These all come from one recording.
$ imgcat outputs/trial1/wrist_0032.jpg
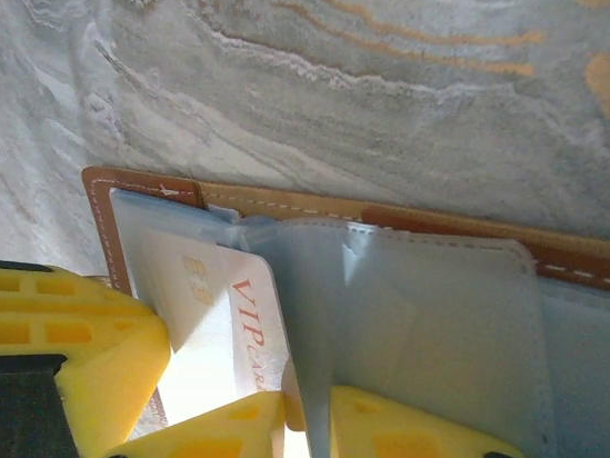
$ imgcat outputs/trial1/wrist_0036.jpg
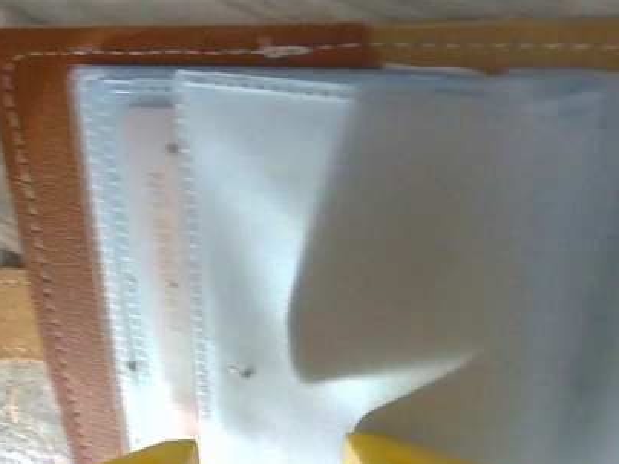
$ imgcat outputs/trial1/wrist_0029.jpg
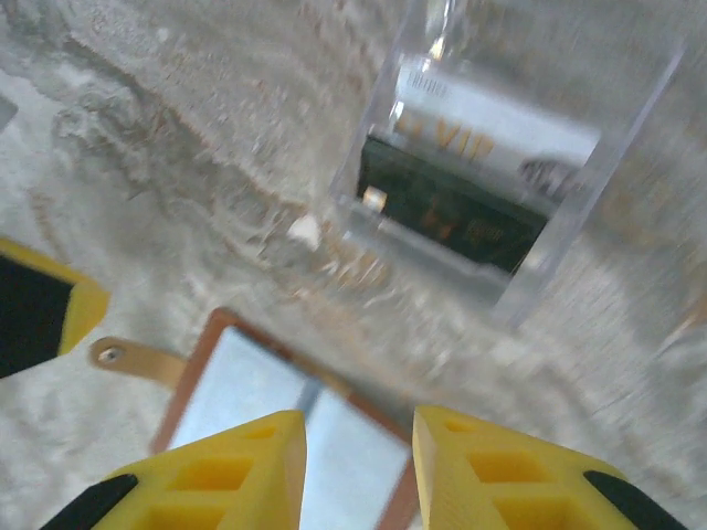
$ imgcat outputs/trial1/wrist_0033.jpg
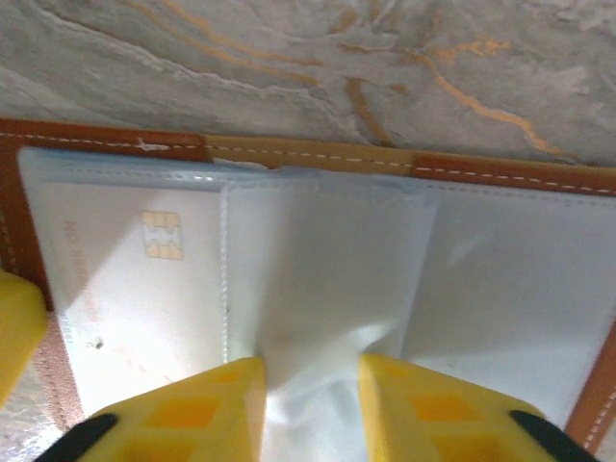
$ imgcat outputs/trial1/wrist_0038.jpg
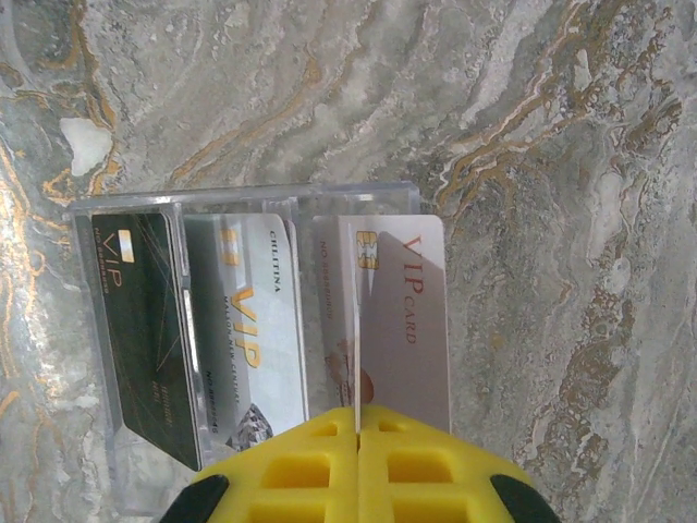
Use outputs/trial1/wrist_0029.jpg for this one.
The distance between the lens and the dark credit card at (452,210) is 0.19 m.
